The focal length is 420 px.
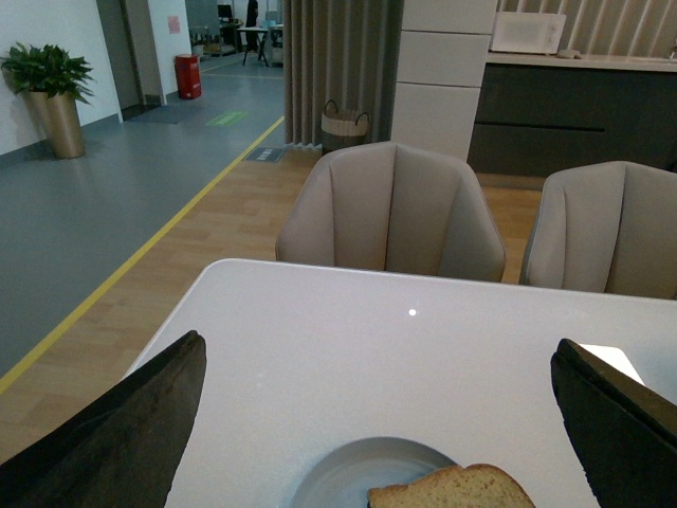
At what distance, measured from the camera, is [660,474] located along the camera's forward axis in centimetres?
7.0

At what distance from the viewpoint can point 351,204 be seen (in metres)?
0.91

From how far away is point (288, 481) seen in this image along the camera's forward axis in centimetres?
43.4

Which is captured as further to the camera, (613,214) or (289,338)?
(613,214)

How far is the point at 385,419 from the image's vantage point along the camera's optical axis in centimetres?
50.5

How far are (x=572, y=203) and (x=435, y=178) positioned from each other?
0.28 metres

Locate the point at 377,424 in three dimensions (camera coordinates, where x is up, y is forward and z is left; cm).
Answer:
(-19.7, 49.8, -4.7)

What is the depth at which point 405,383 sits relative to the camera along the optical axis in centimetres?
55.9

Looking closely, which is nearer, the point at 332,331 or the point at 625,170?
the point at 332,331

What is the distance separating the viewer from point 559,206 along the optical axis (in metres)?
0.83

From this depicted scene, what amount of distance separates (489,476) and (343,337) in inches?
11.72

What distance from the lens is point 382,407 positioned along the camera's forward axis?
52.2cm

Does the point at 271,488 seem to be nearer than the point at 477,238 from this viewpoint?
Yes

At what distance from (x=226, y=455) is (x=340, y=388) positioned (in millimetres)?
160

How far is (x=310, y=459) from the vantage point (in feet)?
1.50

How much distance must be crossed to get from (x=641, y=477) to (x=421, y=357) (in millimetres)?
545

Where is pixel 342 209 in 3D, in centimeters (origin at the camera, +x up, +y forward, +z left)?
(10.7, 91.0, -1.1)

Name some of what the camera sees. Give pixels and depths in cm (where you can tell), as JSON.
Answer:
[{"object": "shiny white table", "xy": [402, 359], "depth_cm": 60.0}, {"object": "floor", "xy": [229, 228]}]
